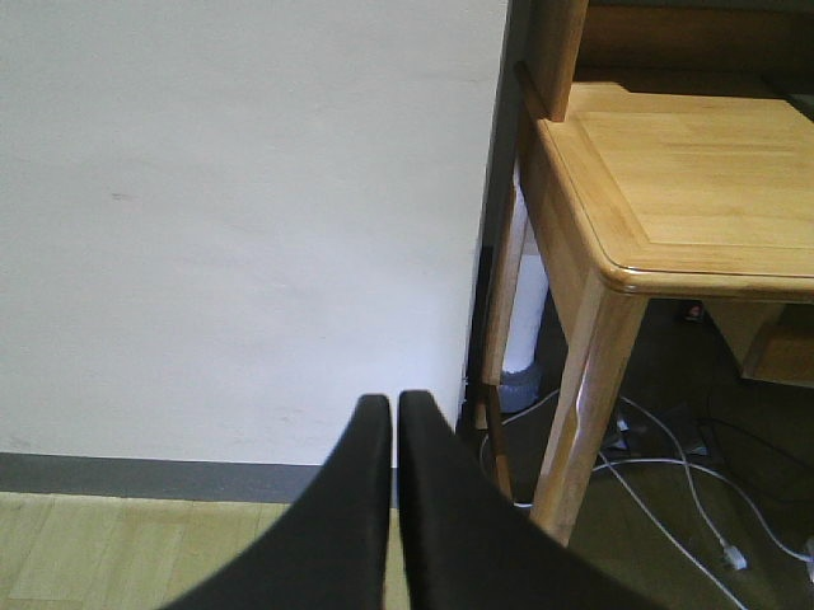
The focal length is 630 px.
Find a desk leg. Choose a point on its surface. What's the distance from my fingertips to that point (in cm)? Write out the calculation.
Where the fingertips would meet: pixel (394, 435), depth ≈ 12.0 cm
Desk leg: pixel (608, 318), depth ≈ 53.0 cm
Forward = object depth - fingertip depth = 53.0 - 12.0 = 41.0 cm
Right of the fingertips ≈ 18.0 cm
Down from the fingertips ≈ 0.4 cm
Distance = √(forward² + right² + down²) = √(41.0² + 18.0² + 0.4²) = 44.8 cm
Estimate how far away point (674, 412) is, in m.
1.386
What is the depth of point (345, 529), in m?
0.074
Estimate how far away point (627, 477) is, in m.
1.246
